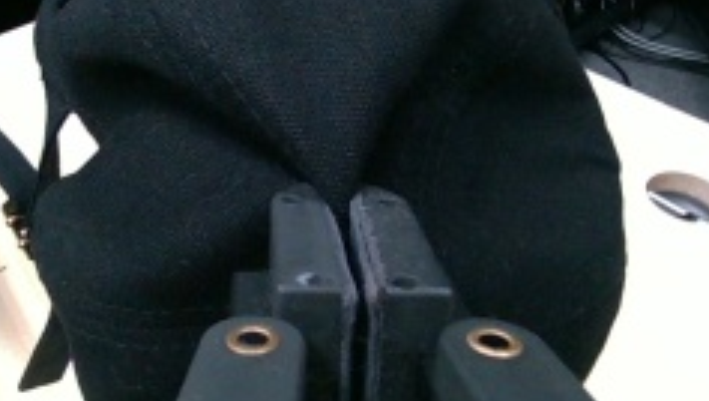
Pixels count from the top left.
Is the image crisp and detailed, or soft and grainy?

Soft and grainy

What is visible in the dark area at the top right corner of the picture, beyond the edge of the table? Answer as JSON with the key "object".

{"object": "cables"}

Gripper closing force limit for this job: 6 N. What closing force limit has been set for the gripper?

The gripper's closing force limit is 6 N.

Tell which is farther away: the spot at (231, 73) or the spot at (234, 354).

The spot at (231, 73)

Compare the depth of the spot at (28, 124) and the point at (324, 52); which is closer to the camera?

The point at (324, 52)

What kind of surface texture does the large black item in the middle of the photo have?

It has a woven fabric texture.

